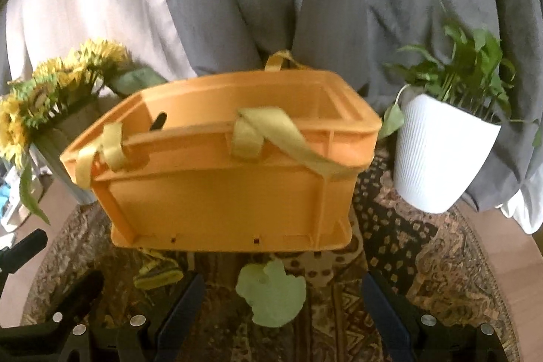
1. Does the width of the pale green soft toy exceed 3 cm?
Yep.
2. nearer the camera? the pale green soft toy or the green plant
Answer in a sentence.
The pale green soft toy is closer to the camera.
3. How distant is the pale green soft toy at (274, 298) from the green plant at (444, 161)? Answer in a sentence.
The distance is about 23.6 cm.
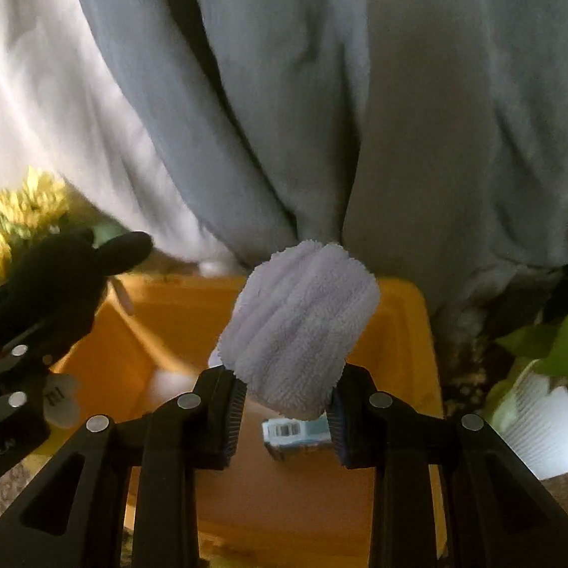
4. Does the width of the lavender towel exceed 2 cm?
Yep.
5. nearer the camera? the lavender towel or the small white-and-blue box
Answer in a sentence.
The lavender towel is closer to the camera.
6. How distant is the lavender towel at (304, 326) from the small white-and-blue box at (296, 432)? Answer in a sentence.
The distance is about 16.4 cm.
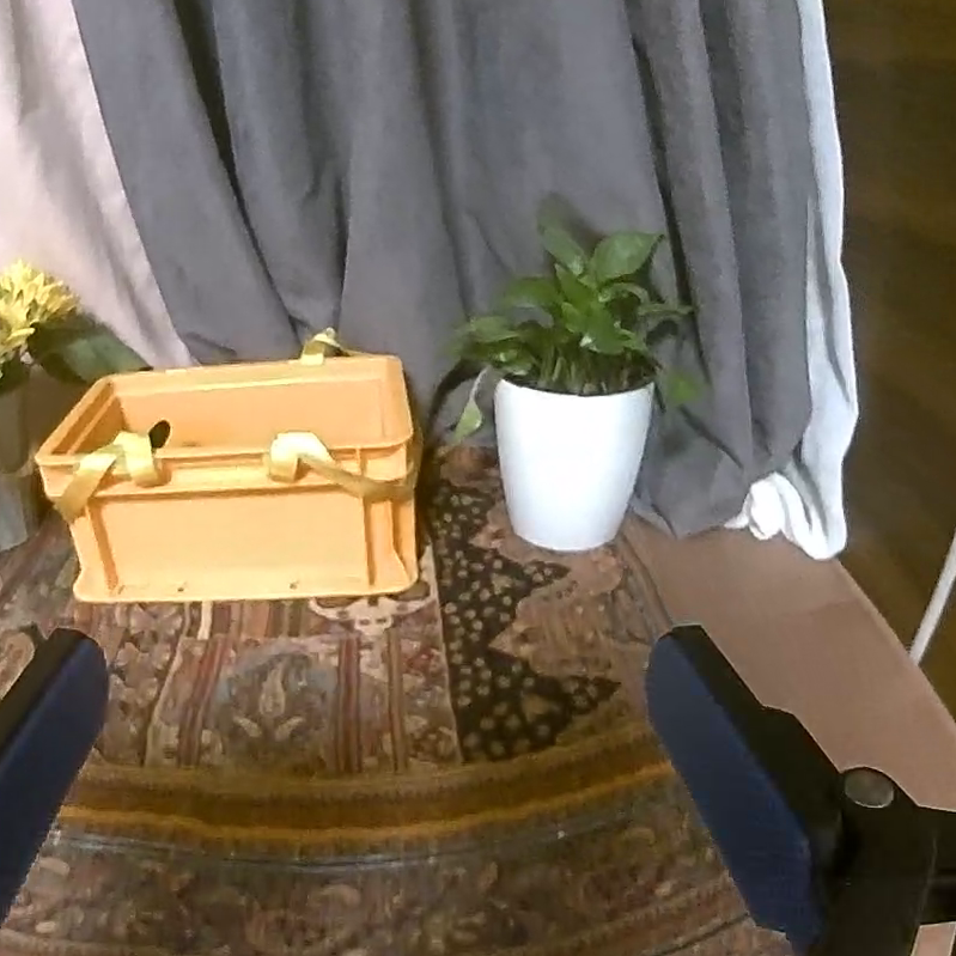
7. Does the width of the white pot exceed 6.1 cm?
Yep.
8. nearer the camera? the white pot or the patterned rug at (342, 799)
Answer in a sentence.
The patterned rug is closer to the camera.
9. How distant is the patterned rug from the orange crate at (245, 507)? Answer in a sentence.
The distance is about 23.9 cm.
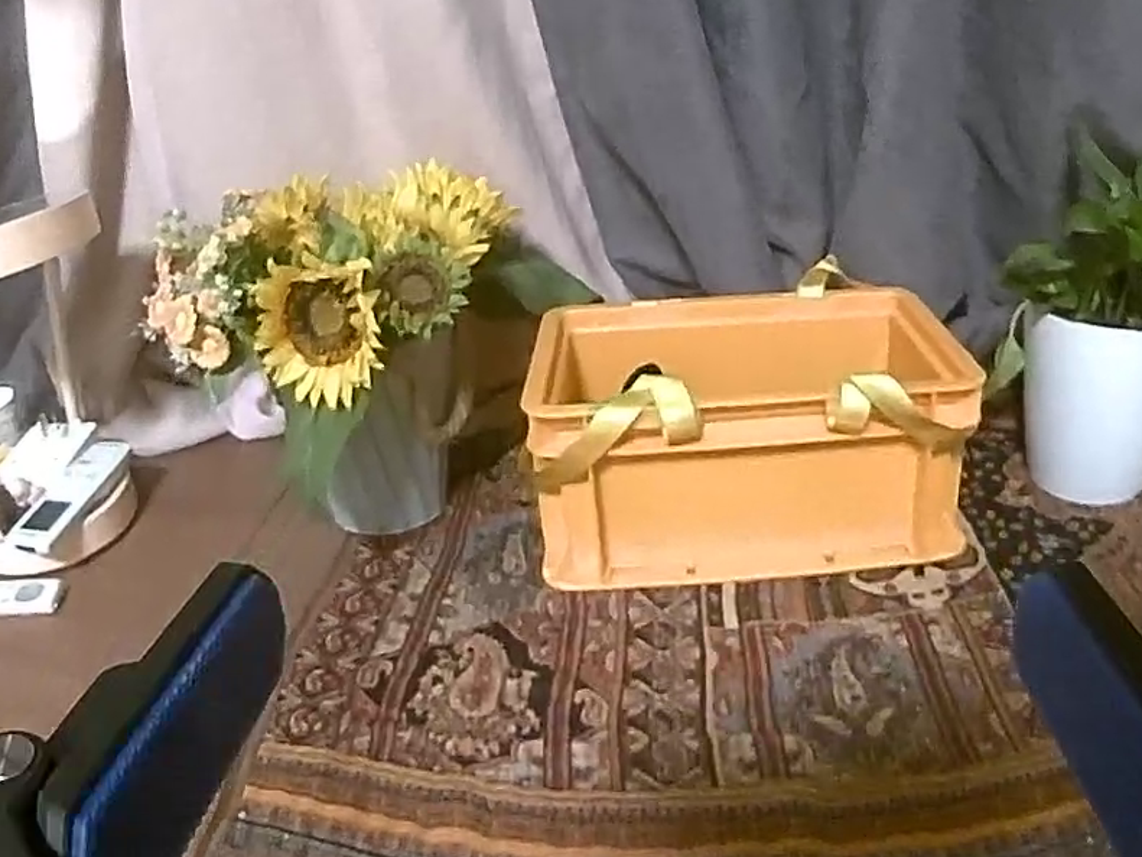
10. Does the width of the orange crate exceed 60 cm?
Nope.
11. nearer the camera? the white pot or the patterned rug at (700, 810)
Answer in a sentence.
The patterned rug is closer to the camera.
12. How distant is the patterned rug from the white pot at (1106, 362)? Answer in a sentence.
The distance is about 41.6 cm.
